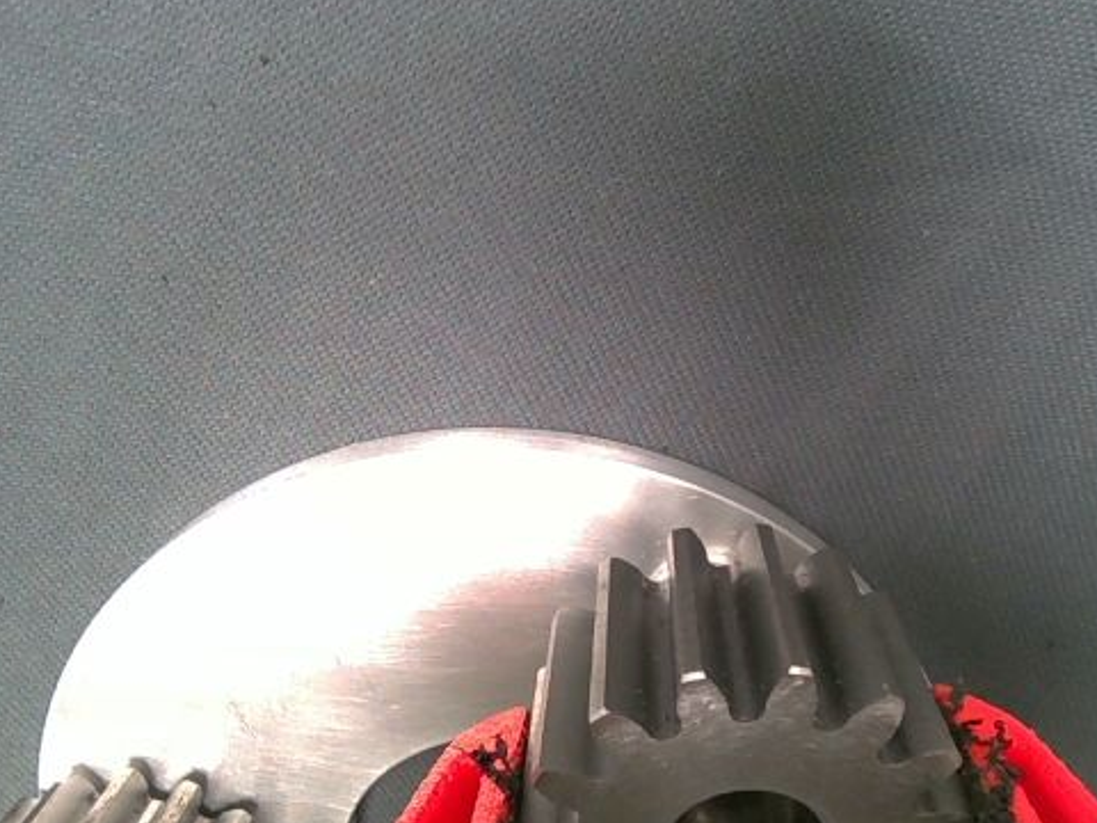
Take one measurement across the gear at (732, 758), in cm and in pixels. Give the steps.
Real span ≈ 3.7 cm
Edge pixels: (531, 758), (958, 758)
Span in pixels = 958 − 531 = 427 px
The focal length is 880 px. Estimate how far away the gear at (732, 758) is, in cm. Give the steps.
Depth = focal length × real span ÷ span in pixels = 880 × 3.7 ÷ 427 = 7.6 cm
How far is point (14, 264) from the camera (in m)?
0.103
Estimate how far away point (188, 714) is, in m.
0.120
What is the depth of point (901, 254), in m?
0.109
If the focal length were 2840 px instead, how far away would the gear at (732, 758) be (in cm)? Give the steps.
Depth = focal length × real span ÷ span in pixels = 2840 × 3.7 ÷ 427 = 24.6 cm
